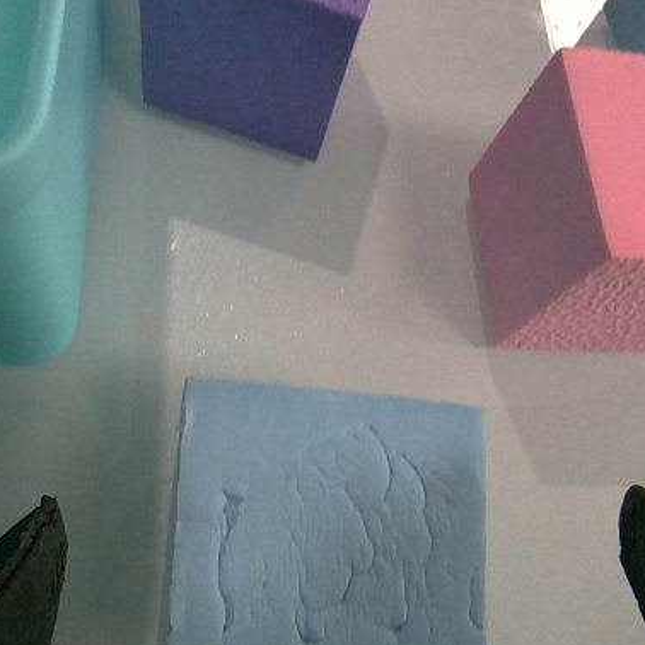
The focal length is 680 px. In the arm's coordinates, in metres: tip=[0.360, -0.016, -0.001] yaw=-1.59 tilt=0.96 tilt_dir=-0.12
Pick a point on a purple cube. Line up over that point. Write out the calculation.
Purple cube: at (253, 16)
Where the gripper would land: (294, 519)
Gap right in the image ~ -0.009 m
Gap up in the image ~ 0.129 m
Image right, in the arm's axes = (cos(yaw), sin(yaw)) = (cos(-1.59), sin(-1.59)) = (-0.019, -1.000)
Image up, in the arm's axes = (-sin(yaw), cos(yaw)) = (1.000, -0.019)
Move = gap right * image right + gap up * image up = -0.009 * (-0.019, -1.000) + 0.129 * (1.000, -0.019) = (0.129, 0.007) m
New position = tip + move = (0.360, -0.016) + (0.129, 0.007) = (0.489, -0.009) m
Distance to move = sqrt(0.129**2 + 0.007**2) = 0.129 m
Lined up to begin with (within 0.02 m)? 0.129 >= 0.02, so no
